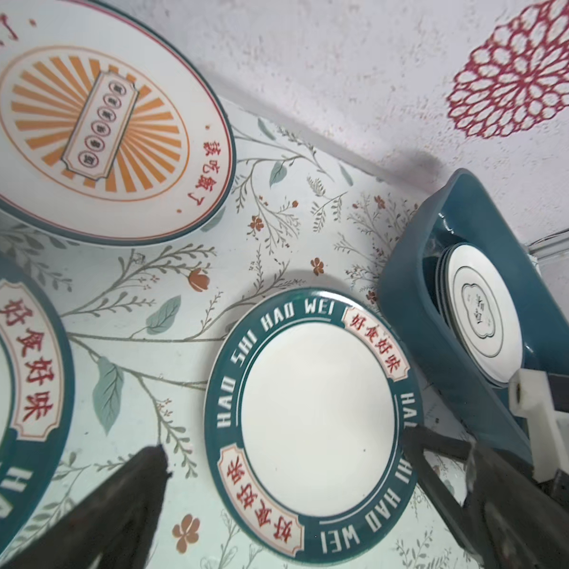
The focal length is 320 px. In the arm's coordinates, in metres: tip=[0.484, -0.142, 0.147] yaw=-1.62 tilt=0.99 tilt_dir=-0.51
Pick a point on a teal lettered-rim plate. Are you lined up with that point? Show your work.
Teal lettered-rim plate: at (324, 540)
Spot straight below the gripper: (183, 442)
Error right in the image ≈ 0.095 m
Error up in the image ≈ -0.058 m
Image right, in the arm's axes = (cos(yaw), sin(yaw)) = (cos(-1.62), sin(-1.62)) = (-0.049, -0.999)
Image up, in the arm's axes = (-sin(yaw), cos(yaw)) = (0.999, -0.049)
Move = error right · image right + error up · image up = 0.095 · (-0.049, -0.999) + (-0.058) · (0.999, -0.049) = (-0.063, -0.092) m
Goal = tip + move = (0.484, -0.142) + (-0.063, -0.092) = (0.421, -0.234) m
Distance to move = √((-0.063)² + (-0.092)²) = 0.112 m
Lined up (within 0.02 m)? 0.112 ≥ 0.02, so no
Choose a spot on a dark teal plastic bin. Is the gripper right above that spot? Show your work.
Dark teal plastic bin: at (457, 216)
Spot straight below the gripper: (183, 442)
Error right in the image ≈ 0.332 m
Error up in the image ≈ 0.266 m
Image right, in the arm's axes = (cos(yaw), sin(yaw)) = (cos(-1.62), sin(-1.62)) = (-0.049, -0.999)
Image up, in the arm's axes = (-sin(yaw), cos(yaw)) = (0.999, -0.049)
Move = error right · image right + error up · image up = 0.332 · (-0.049, -0.999) + 0.266 · (0.999, -0.049) = (0.249, -0.345) m
Goal = tip + move = (0.484, -0.142) + (0.249, -0.345) = (0.733, -0.487) m
Distance to move = √(0.249² + (-0.345)²) = 0.425 m
Lined up (within 0.02 m)? 0.425 ≥ 0.02, so no
